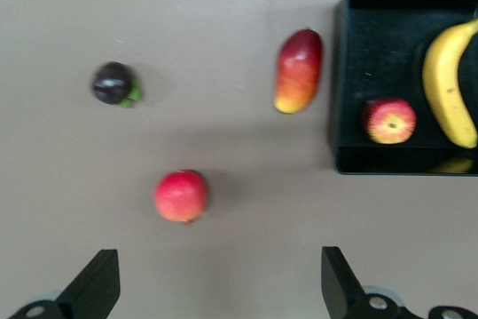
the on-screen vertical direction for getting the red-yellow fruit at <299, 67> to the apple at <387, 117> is down
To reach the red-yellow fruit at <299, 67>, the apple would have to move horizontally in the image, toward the left.
